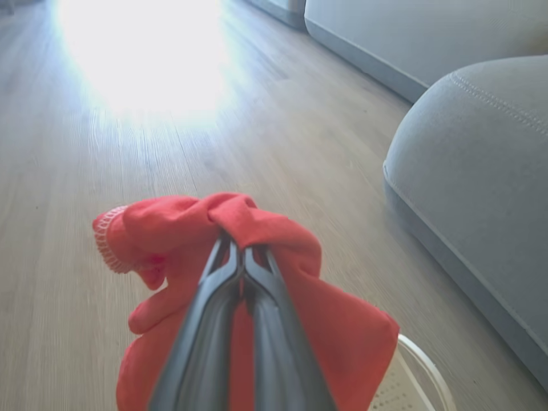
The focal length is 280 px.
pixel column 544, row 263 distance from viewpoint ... 37.4 cm.
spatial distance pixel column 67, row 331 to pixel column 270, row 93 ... 97.5 cm.
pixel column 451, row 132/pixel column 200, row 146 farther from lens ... Pixel column 200, row 146.
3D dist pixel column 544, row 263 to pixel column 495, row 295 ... 9.6 cm.
